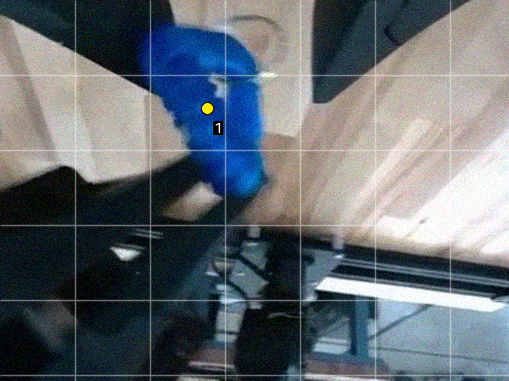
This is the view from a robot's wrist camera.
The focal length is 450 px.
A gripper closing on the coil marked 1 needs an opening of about 1.9 centimetres.
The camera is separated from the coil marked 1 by 8.0 centimetres.
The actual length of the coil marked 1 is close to 3.4 centimetres.
